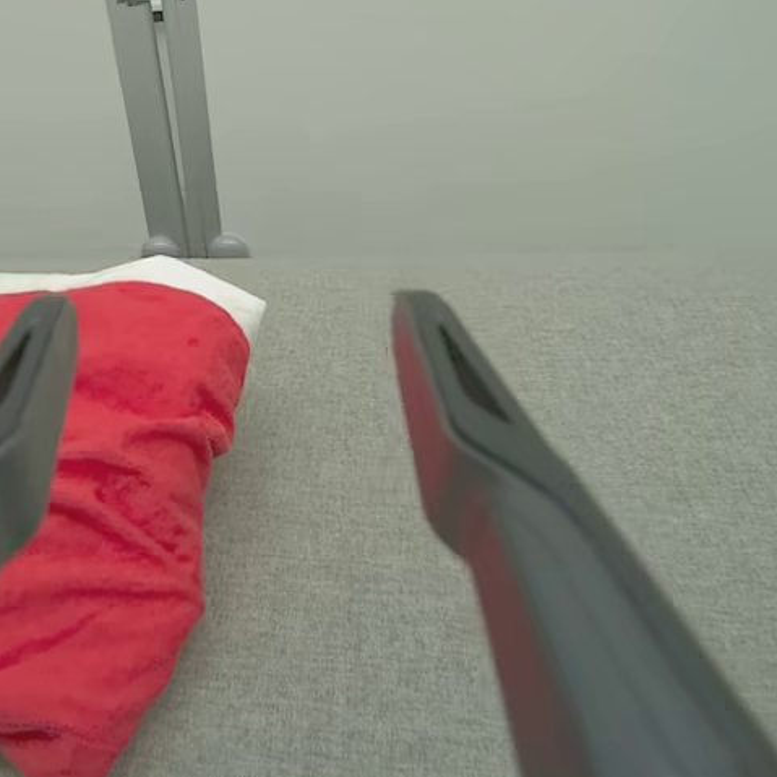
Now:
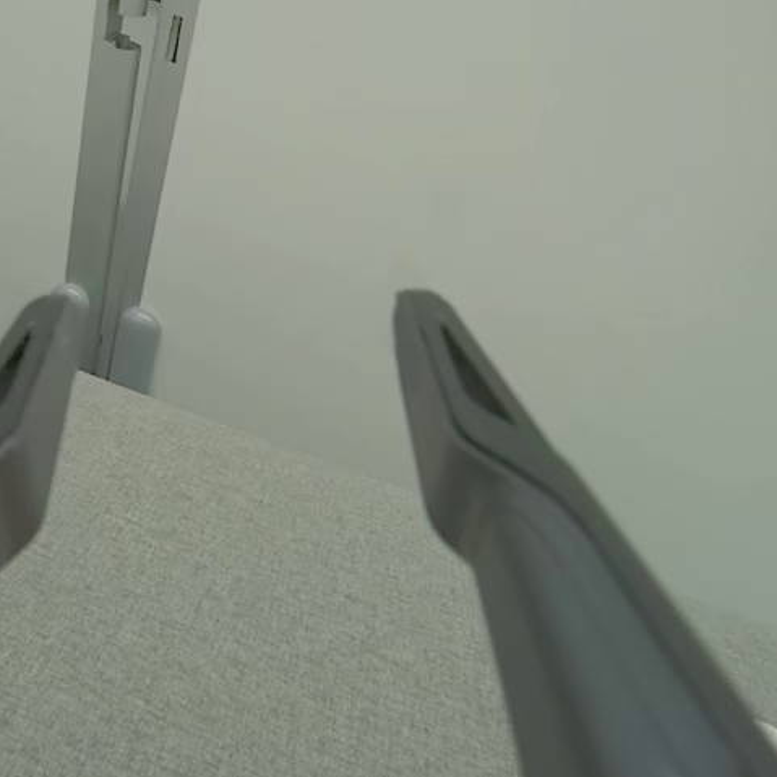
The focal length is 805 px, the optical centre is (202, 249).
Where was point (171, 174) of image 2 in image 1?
[212, 105]
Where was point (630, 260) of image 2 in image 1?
[638, 27]
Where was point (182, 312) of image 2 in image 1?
[266, 225]
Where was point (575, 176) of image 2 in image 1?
out of view
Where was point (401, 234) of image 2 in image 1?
[431, 81]
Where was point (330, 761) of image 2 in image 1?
[534, 399]
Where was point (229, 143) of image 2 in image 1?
[254, 57]
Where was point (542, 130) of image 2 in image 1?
out of view
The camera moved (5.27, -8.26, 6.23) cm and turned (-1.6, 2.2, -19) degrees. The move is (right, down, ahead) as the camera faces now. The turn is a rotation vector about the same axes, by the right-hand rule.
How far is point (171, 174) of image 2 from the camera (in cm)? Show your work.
In image 1: (212, 105)
Lens distortion: small
With the camera's turn undone = (212, 105) rotated by (1.6, -2.2, 19) degrees = (232, 88)
Shift in y = 88 − 174 = -86 px
Pixels from centre = 88 − 249 = -161 px
Depth = (focal length × move down − pixels from centre × move ahead) ÷ shift = (805 × (-8.26) − (-161) × 6.23) ÷ (-86) = (-6649.3 − (-1003.03)) ÷ (-86) = -5646.27 ÷ (-86) = 65.7 cm
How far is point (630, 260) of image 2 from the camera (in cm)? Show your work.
In image 1: (638, 27)
Lens distortion: small
With the camera's turn undone = (638, 27) rotated by (1.6, -2.2, 19) degrees = (652, 155)
Shift in y = 155 − 260 = -105 px
Pixels from centre = 155 − 249 = -94 px
Depth = (focal length × move down − pixels from centre × move ahead) ÷ shift = (805 × (-8.26) − (-94) × 6.23) ÷ (-105) = (-6649.3 − (-585.62)) ÷ (-105) = -6063.68 ÷ (-105) = 57.7 cm
